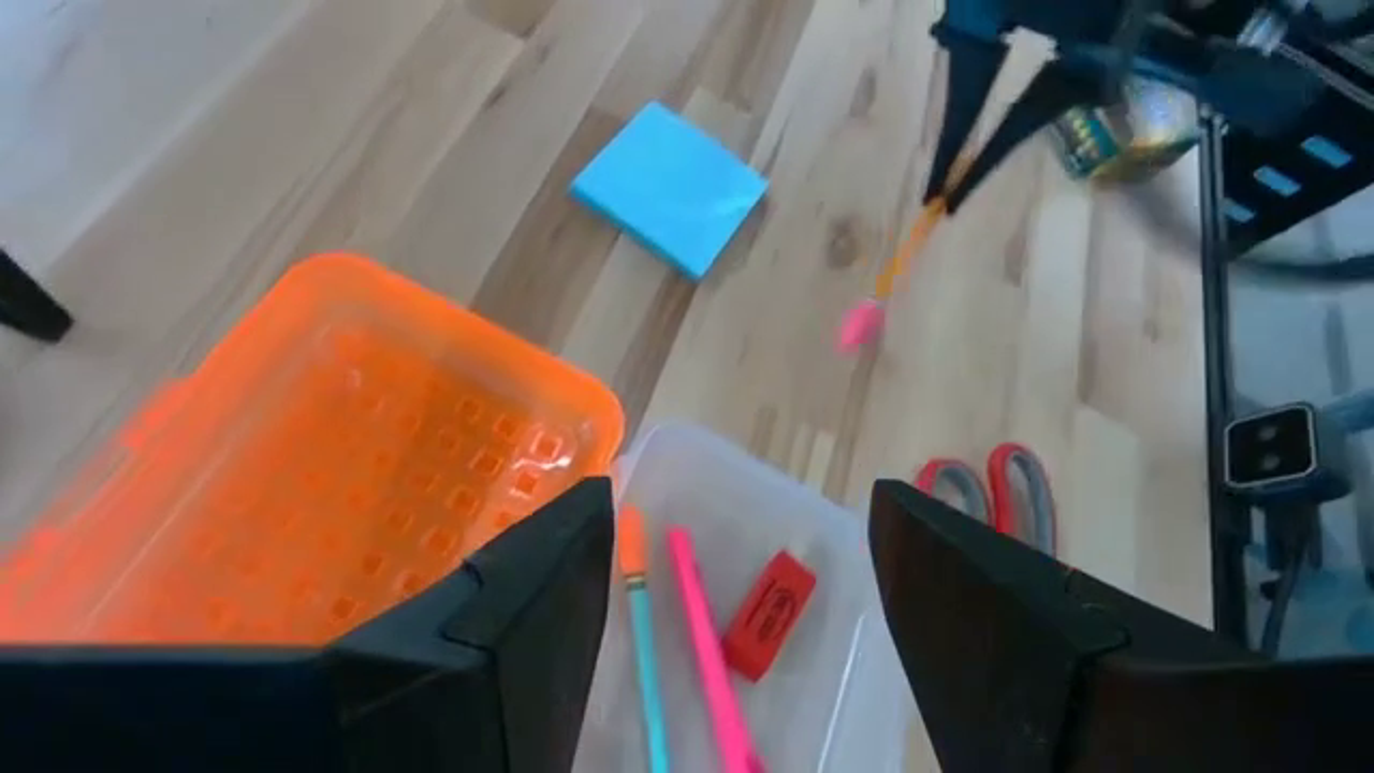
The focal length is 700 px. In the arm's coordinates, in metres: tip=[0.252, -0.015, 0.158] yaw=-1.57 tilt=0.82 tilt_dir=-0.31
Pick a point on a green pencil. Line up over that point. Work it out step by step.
Green pencil: pixel (640, 625)
Going straight down, the gripper lands at: (577, 628)
Gap right in the picture ~ 0.024 m
Gap up in the picture ~ 0.001 m
Picture right, in the arm's axes = (cos(yaw), sin(yaw)) = (cos(-1.57), sin(-1.57)) = (0.001, -1.000)
Picture up, in the arm's axes = (-sin(yaw), cos(yaw)) = (1.000, 0.001)
Move = gap right * picture right + gap up * picture up = 0.024 * (0.001, -1.000) + 0.001 * (1.000, 0.001) = (0.001, -0.024) m
Target = tip + move = (0.252, -0.015) + (0.001, -0.024) = (0.253, -0.039) m
Length of the move = sqrt(0.001**2 + (-0.024)**2) = 0.024 m
Lined up already (within 0.02 m)? 0.024 >= 0.02, so no
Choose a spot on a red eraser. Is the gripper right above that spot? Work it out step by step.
Red eraser: pixel (767, 613)
Going straight down, the gripper lands at: (577, 628)
Gap right in the picture ~ 0.075 m
Gap up in the picture ~ 0.007 m
Picture right, in the arm's axes = (cos(yaw), sin(yaw)) = (cos(-1.57), sin(-1.57)) = (0.001, -1.000)
Picture up, in the arm's axes = (-sin(yaw), cos(yaw)) = (1.000, 0.001)
Move = gap right * picture right + gap up * picture up = 0.075 * (0.001, -1.000) + 0.007 * (1.000, 0.001) = (0.007, -0.075) m
Target = tip + move = (0.252, -0.015) + (0.007, -0.075) = (0.259, -0.090) m
Length of the move = sqrt(0.007**2 + (-0.075)**2) = 0.075 m
Lined up (within 0.02 m)? 0.075 >= 0.02, so no
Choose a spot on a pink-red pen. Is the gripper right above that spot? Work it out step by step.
Pink-red pen: pixel (709, 647)
Going straight down, the gripper lands at: (577, 628)
Gap right in the picture ~ 0.050 m
Gap up in the picture ~ -0.006 m
Picture right, in the arm's axes = (cos(yaw), sin(yaw)) = (cos(-1.57), sin(-1.57)) = (0.001, -1.000)
Picture up, in the arm's axes = (-sin(yaw), cos(yaw)) = (1.000, 0.001)
Move = gap right * picture right + gap up * picture up = 0.050 * (0.001, -1.000) + (-0.006) * (1.000, 0.001) = (-0.006, -0.050) m
Target = tip + move = (0.252, -0.015) + (-0.006, -0.050) = (0.246, -0.065) m
Length of the move = sqrt((-0.006)**2 + (-0.050)**2) = 0.050 m
Lined up (within 0.02 m)? 0.050 >= 0.02, so no
